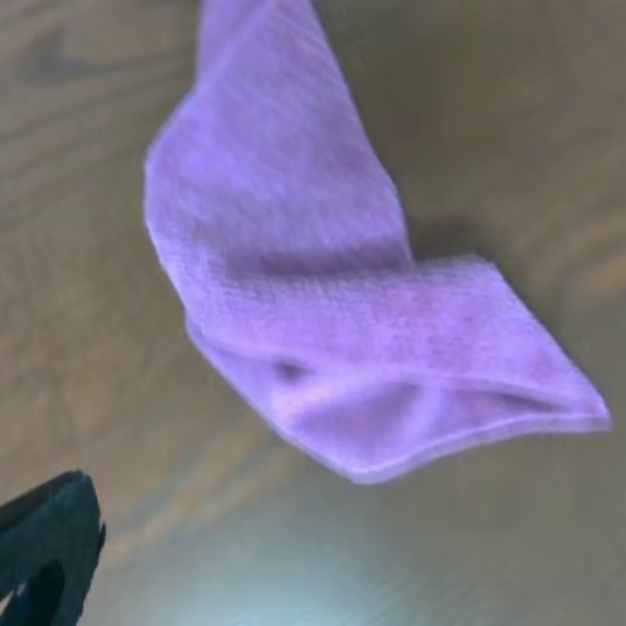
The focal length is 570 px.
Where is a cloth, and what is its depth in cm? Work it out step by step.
Location: (390, 355)
Edges: (209, 360), (402, 217)
Size in pixels = sqrt((402 - 209)**2 + (360 - 217)**2) = 240 px
Physical size ~ 12.2 cm
Distance = focal length * physical size / size in pixels = 570 * 12.2 / 240 = 29.0 cm
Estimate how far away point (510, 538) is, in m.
0.28
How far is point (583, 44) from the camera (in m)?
0.32
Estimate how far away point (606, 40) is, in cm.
31.8
